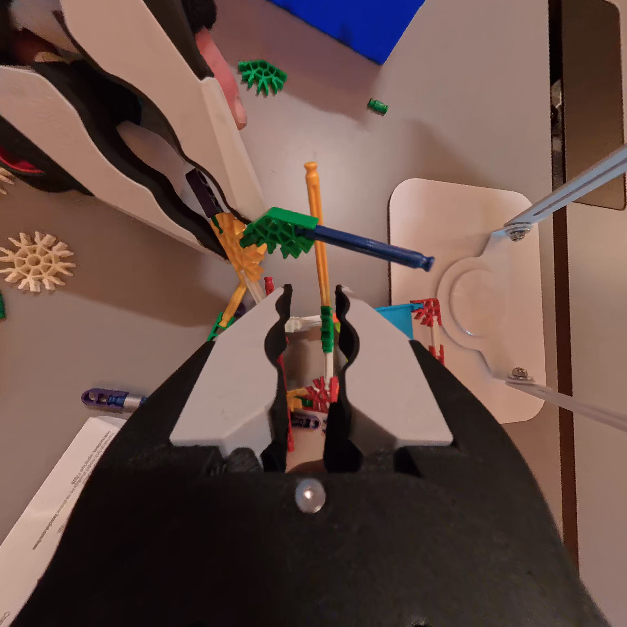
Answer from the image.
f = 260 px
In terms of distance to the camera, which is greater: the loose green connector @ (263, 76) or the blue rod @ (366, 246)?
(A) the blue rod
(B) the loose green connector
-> (B) the loose green connector
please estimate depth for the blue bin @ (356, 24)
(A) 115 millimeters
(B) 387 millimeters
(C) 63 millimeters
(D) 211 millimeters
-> (D) 211 millimeters
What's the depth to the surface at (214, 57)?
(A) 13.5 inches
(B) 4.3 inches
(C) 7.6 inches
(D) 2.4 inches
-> (B) 4.3 inches
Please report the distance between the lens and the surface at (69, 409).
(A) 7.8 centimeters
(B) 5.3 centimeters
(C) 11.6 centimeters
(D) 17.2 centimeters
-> (D) 17.2 centimeters
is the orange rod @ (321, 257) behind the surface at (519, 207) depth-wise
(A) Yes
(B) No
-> (B) No
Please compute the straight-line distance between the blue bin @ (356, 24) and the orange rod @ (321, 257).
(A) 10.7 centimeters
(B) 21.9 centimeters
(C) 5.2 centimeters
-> (B) 21.9 centimeters
